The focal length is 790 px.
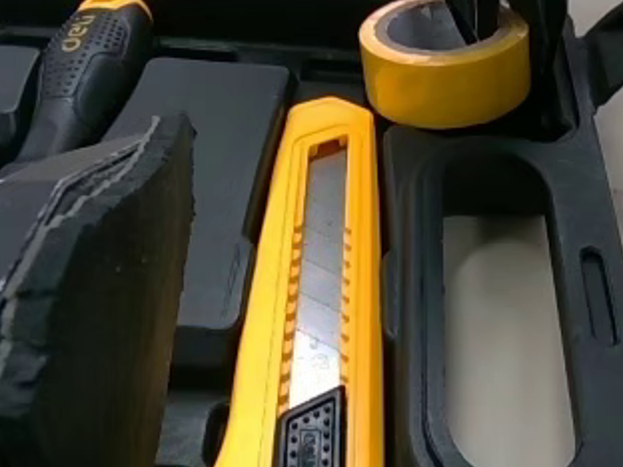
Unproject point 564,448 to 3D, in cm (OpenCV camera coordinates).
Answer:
(4.8, 4.1, 14.7)

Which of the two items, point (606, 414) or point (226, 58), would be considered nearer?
point (606, 414)

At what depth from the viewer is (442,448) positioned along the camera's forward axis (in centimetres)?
13.5

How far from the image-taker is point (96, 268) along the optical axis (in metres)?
0.07

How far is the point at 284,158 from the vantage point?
192 mm

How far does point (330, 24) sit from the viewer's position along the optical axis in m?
0.23

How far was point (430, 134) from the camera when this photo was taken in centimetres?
19.1

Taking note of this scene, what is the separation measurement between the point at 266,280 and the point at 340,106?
0.06 m

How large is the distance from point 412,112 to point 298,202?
3.7 cm

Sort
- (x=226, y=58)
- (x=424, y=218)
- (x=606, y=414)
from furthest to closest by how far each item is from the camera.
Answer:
(x=226, y=58) > (x=424, y=218) > (x=606, y=414)

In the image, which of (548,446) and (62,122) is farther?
(62,122)

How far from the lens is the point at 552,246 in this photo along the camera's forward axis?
0.546ft

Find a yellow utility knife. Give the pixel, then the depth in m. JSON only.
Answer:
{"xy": [304, 332], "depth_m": 0.158}

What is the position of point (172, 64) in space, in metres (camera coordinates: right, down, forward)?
(-0.036, -0.045, 0.214)

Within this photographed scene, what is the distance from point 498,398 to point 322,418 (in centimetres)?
3.6

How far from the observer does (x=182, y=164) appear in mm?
96

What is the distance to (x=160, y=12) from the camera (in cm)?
23.2
